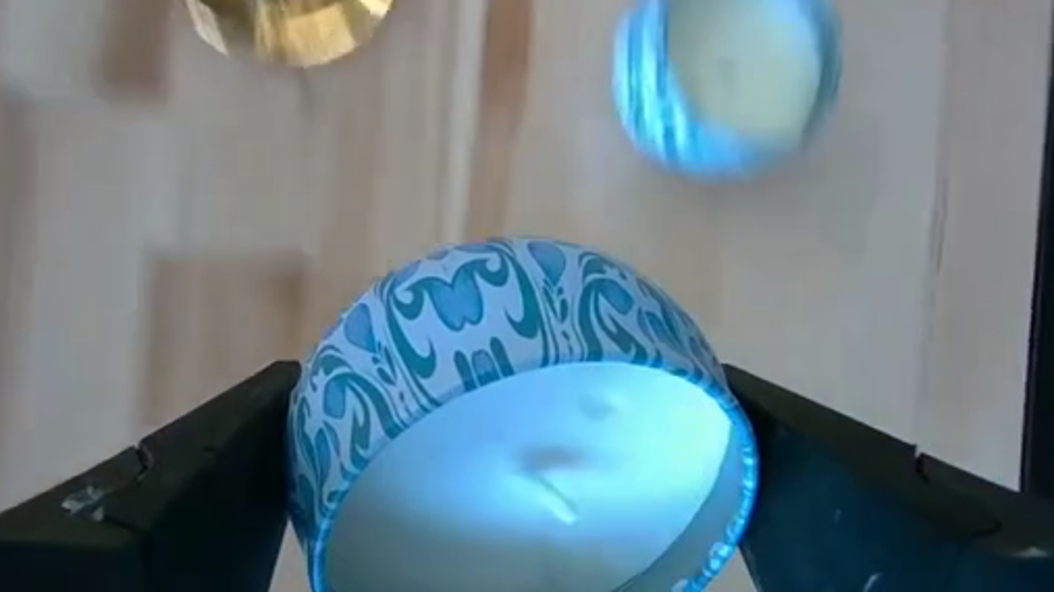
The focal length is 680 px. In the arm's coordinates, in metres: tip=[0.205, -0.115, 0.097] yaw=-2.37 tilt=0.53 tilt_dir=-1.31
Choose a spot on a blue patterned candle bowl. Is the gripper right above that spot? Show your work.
Blue patterned candle bowl: pixel (522, 453)
Spot straight below the gripper: (503, 407)
Offset right in the image ≈ -0.004 m
Offset up in the image ≈ -0.004 m
Image right, in the arm's axes = (cos(yaw), sin(yaw)) = (cos(-2.37), sin(-2.37)) = (-0.717, -0.697)
Image up, in the arm's axes = (-sin(yaw), cos(yaw)) = (0.697, -0.717)
Move = offset right × image right + offset up × image up = -0.004 × (-0.717, -0.697) + (-0.004) × (0.697, -0.717) = (0.000, 0.006) m
Target = tip + move = (0.205, -0.115) + (0.000, 0.006) = (0.205, -0.109) m
Distance to move = √(0.000² + 0.006²) = 0.006 m
Lined up (within 0.02 m)? 0.006 < 0.02, so yes
